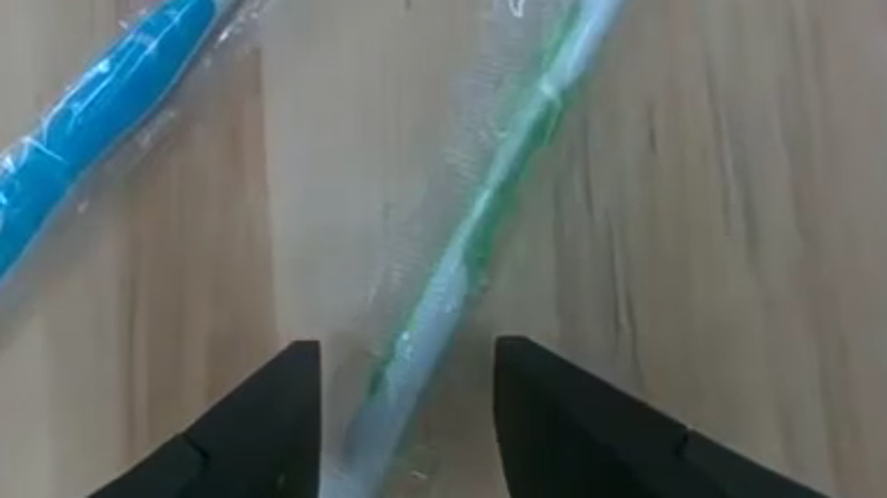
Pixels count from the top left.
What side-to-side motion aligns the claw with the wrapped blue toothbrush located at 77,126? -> left by 54 millimeters
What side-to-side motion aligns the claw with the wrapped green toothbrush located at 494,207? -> right by 11 millimeters
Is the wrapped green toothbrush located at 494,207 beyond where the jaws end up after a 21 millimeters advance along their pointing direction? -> no
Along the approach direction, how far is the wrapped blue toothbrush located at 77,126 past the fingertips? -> 23 millimeters
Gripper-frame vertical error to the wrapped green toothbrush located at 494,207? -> up by 22 millimeters
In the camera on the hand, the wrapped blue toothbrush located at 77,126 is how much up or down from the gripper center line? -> up by 31 millimeters
